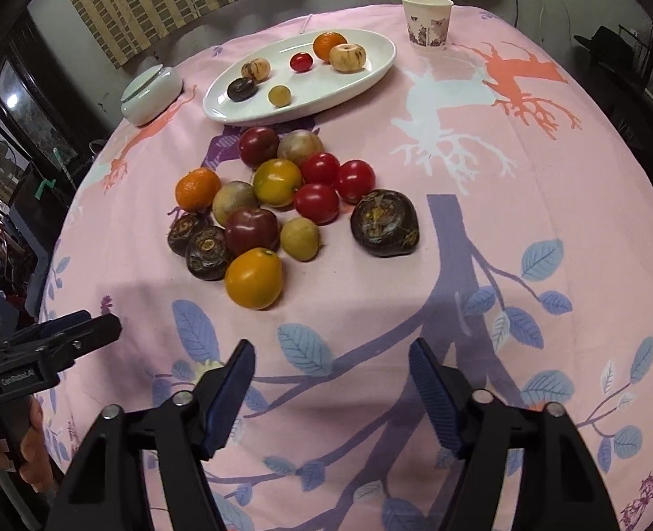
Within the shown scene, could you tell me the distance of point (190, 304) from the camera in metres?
0.209

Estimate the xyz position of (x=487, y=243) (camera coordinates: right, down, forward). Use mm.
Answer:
(113, -16, 167)

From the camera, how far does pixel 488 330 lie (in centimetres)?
14.6

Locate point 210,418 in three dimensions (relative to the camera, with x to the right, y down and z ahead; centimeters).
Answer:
(-3.5, 4.5, 6.7)

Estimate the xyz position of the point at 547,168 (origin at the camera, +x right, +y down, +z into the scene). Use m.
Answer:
(0.191, -0.087, 0.168)

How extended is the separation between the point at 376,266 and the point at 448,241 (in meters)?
0.054

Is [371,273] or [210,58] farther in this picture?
[210,58]

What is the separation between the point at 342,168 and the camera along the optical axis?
0.192 m

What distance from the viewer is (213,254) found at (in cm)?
19.7

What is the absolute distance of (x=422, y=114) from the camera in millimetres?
228

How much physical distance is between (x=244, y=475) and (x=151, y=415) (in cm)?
12.0

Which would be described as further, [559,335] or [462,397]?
[559,335]

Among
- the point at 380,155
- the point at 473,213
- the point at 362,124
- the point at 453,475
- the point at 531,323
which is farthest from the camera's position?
the point at 362,124

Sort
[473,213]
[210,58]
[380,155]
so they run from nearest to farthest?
[473,213]
[380,155]
[210,58]

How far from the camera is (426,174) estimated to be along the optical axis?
200 millimetres

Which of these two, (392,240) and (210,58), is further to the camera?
(210,58)

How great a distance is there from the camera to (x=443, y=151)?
0.670ft

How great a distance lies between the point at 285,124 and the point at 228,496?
345 millimetres

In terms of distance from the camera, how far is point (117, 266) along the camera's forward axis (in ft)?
0.835

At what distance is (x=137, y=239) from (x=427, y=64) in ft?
1.361

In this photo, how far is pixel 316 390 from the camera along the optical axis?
0.159m

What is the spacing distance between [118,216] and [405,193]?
1.189 feet

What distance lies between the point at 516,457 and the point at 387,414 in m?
0.093
